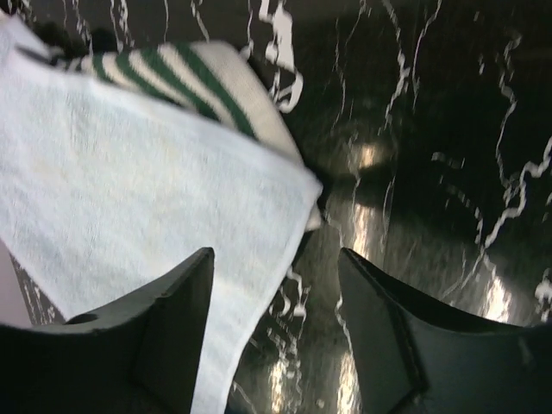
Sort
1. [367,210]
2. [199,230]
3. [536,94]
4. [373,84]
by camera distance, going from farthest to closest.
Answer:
[199,230]
[367,210]
[373,84]
[536,94]

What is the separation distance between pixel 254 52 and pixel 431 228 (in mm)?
130

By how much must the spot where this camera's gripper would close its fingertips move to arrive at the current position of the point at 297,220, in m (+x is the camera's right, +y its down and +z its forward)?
(0.012, -0.014, 0.039)

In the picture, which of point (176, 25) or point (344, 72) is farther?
point (176, 25)

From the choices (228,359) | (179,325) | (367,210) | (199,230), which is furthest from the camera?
(228,359)

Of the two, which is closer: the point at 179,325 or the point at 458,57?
the point at 179,325

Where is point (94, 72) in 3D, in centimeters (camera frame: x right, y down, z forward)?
(-10.6, -8.0, 19.2)

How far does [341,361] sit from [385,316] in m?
0.149

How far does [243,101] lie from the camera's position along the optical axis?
7.40 inches

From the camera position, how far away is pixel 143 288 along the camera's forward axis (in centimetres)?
9.8

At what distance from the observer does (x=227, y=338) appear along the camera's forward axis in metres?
0.259

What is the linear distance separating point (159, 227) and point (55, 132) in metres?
0.093

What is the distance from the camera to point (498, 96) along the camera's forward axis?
130mm

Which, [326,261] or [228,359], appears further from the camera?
[228,359]

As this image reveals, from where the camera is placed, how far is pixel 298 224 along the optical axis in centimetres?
18.8

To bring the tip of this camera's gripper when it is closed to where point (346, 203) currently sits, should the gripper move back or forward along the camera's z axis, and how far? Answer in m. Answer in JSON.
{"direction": "forward", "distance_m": 0.030}

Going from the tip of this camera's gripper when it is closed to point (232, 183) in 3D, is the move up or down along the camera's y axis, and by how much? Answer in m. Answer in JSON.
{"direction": "up", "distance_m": 0.036}

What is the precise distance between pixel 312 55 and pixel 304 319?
15.8 centimetres

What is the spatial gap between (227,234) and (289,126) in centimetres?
8.3

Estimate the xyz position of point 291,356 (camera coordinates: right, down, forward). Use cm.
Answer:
(0.8, 10.4, 23.9)

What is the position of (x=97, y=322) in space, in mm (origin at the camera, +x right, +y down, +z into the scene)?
(-38, 23, 70)

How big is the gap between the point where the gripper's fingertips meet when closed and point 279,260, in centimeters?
6.1

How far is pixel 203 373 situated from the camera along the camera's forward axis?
29.8cm

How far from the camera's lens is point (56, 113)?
0.217 metres

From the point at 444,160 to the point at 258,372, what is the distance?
21.1cm

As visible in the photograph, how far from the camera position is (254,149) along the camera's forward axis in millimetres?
189

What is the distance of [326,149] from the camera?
0.177 m
